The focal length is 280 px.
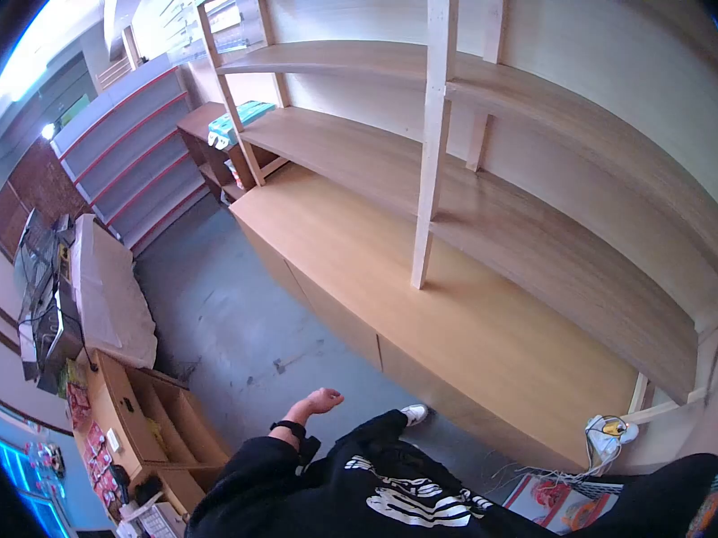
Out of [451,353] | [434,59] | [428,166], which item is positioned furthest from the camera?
[451,353]

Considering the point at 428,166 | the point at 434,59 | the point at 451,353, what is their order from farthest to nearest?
the point at 451,353 → the point at 428,166 → the point at 434,59

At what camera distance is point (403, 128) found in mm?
852

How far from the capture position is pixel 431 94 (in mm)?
383

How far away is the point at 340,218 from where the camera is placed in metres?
1.142

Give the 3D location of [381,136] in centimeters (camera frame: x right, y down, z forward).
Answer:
(7.9, -49.6, 94.8)

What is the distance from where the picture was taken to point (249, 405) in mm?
1490

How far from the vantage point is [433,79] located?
0.359 meters

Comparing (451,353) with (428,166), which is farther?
(451,353)

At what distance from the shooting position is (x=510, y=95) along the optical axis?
323 millimetres

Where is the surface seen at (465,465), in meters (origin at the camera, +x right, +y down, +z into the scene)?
(0.618, 1.184, 1.244)

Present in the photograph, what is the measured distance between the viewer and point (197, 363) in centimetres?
165.1

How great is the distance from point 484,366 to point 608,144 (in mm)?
701

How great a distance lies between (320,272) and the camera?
101.8 centimetres

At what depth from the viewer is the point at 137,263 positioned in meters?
2.356

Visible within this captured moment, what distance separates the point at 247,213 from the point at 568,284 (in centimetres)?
133.5

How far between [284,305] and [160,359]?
1.055 m

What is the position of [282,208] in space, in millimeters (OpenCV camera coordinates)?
(-364, -287, 1254)

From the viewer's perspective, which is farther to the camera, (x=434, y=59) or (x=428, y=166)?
(x=428, y=166)

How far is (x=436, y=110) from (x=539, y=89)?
0.710 ft

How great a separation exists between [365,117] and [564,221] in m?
0.776

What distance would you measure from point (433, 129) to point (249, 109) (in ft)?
4.094
